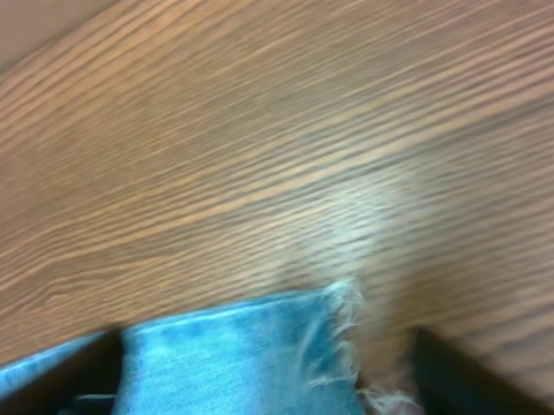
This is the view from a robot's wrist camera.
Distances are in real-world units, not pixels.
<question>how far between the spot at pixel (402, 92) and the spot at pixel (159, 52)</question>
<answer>14.9 cm</answer>
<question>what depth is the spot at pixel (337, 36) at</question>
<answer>20.1 cm</answer>
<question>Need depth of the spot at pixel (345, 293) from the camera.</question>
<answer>18.4 cm</answer>
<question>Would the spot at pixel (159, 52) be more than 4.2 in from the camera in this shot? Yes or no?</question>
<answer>Yes</answer>
